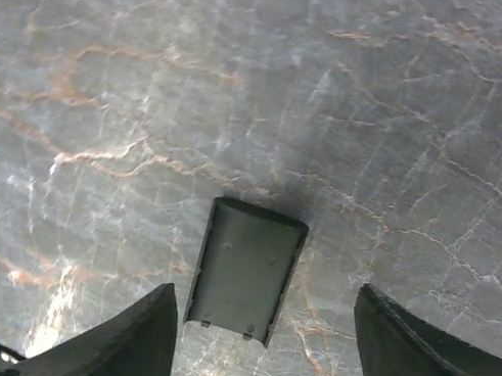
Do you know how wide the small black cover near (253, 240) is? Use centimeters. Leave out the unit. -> 4
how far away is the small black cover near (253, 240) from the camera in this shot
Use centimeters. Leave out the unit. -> 18
